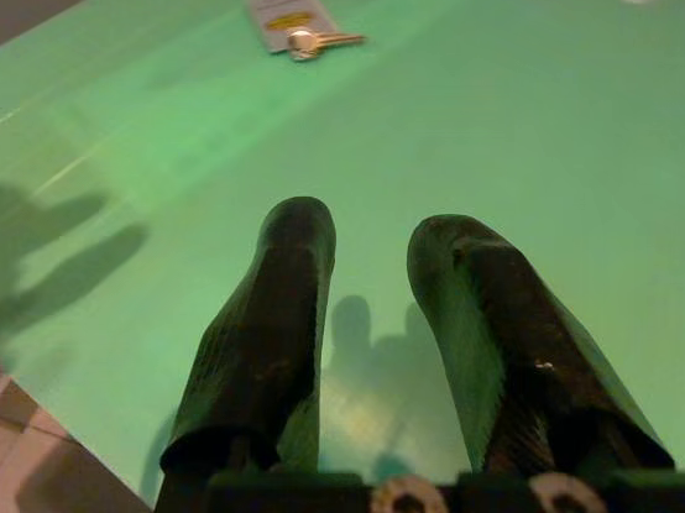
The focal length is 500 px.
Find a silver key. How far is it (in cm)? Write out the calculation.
Location: (307, 43)
Edge pixels: (288, 43), (354, 43)
Size in the image = 354 − 288 = 66 px
Actual size ≈ 4.5 cm
Distance from the camera = focal length × actual size ÷ size in the image = 500 × 4.5 ÷ 66 = 34.1 cm
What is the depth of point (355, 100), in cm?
30.3
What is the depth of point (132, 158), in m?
0.282
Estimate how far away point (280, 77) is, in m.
0.321
